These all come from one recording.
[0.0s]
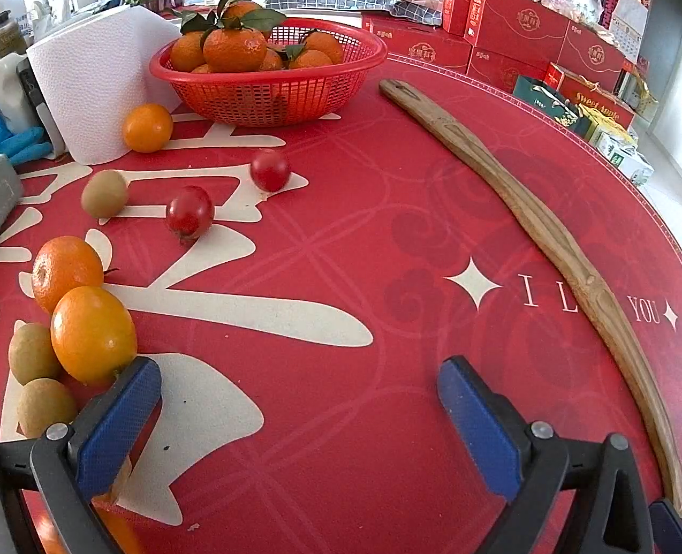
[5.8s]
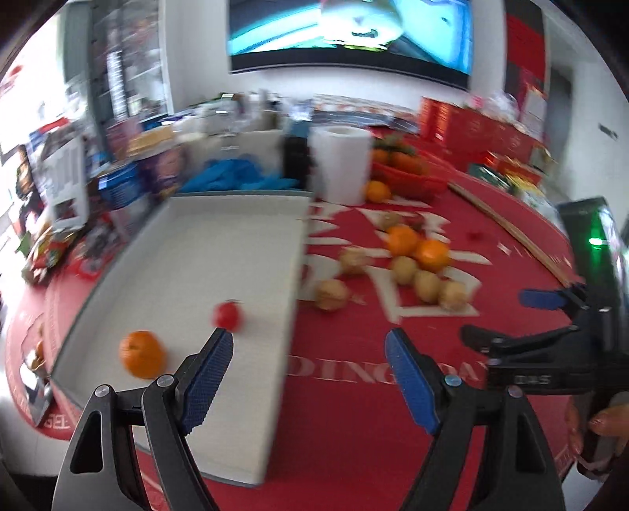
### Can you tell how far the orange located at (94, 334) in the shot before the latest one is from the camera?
Approximately 8.2 centimeters.

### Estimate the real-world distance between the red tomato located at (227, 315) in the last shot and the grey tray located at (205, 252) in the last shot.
approx 11.2 centimeters

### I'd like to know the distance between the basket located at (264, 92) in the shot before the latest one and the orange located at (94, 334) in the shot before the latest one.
About 14.8 centimeters apart.

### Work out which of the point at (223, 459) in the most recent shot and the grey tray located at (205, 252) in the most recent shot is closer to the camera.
The closer one is the point at (223, 459) in the most recent shot.

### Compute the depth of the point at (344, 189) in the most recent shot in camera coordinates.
The point at (344, 189) in the most recent shot sits about 31.2 centimeters away.

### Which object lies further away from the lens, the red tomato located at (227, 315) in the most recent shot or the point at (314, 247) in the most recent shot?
Probably the point at (314, 247) in the most recent shot.

